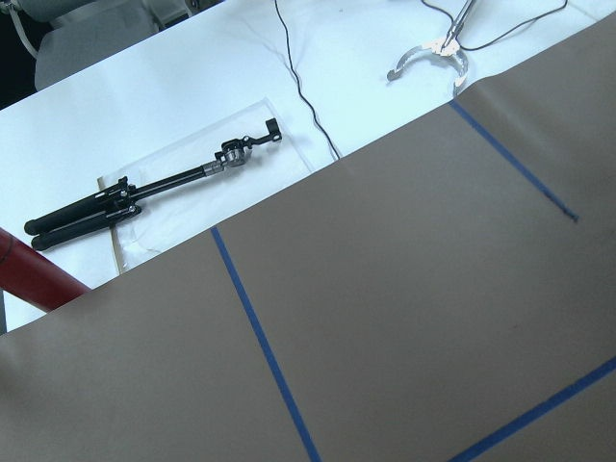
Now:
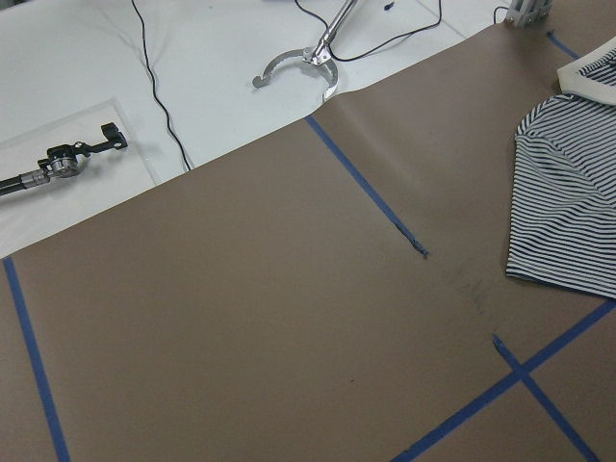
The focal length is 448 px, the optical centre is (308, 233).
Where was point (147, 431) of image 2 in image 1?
[342, 361]
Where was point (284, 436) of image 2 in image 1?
[458, 369]
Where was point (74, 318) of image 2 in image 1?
[271, 273]
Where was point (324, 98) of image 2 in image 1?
[457, 85]
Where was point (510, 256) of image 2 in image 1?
out of view
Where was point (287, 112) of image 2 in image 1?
[420, 100]
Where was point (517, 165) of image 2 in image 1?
out of view
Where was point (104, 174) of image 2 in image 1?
[265, 163]
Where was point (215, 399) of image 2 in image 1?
[395, 338]
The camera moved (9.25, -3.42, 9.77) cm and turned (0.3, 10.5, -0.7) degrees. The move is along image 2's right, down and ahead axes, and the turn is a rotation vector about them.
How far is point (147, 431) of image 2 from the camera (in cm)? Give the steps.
Match in image 1: (342, 361)
Lens distortion: small
Corrected for the turn = (342, 361) rotated by (-0.3, -10.5, 0.7) degrees = (258, 364)
Shift in x = 258 - 147 = 111 px
Pixels from centre = 258 - 308 = -50 px
Depth = (focal length * move right - pixels from centre * move ahead) / shift = (448 * 9.25 - (-50) * 9.77) / 111 = (4144 - (-488.5)) / 111 = 4632.5 / 111 = 41.7 cm
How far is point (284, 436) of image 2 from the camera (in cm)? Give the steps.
Match in image 1: (458, 369)
Lens distortion: small
Corrected for the turn = (458, 369) rotated by (-0.3, -10.5, 0.7) degrees = (370, 367)
Shift in x = 370 - 284 = 86 px
Pixels from centre = 370 - 308 = 62 px
Depth = (focal length * move right - pixels from centre * move ahead) / shift = (448 * 9.25 - 62 * 9.77) / 86 = (4144 - 605.74) / 86 = 3538.26 / 86 = 41.1 cm
